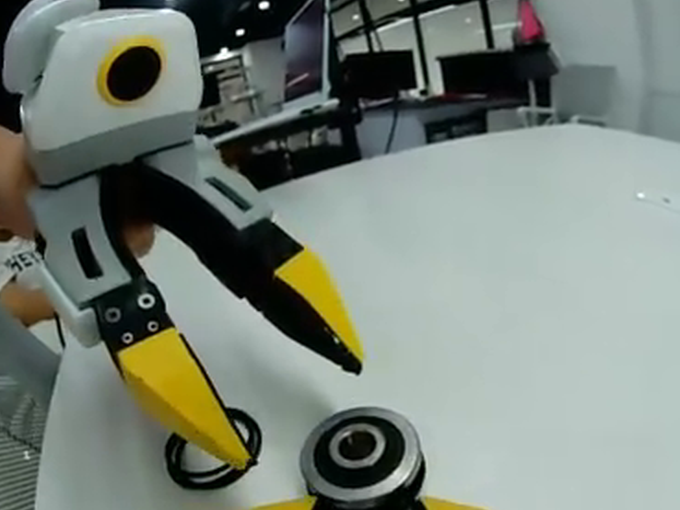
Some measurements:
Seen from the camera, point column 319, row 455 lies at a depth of 4.7 inches.
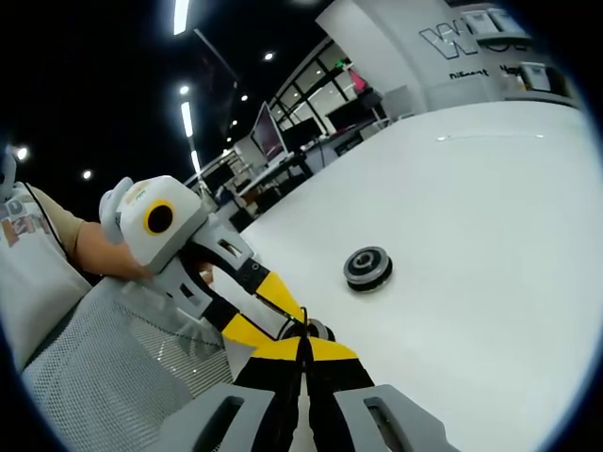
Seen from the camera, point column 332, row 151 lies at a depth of 72.1 inches.
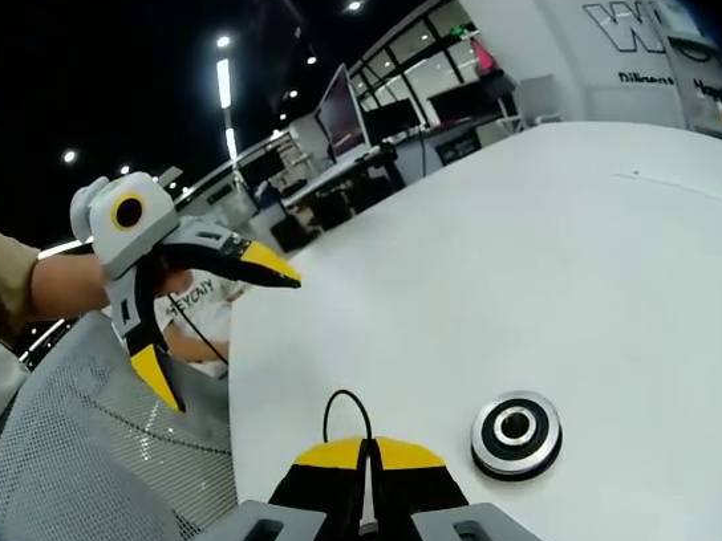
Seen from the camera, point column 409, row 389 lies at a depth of 6.5 inches.
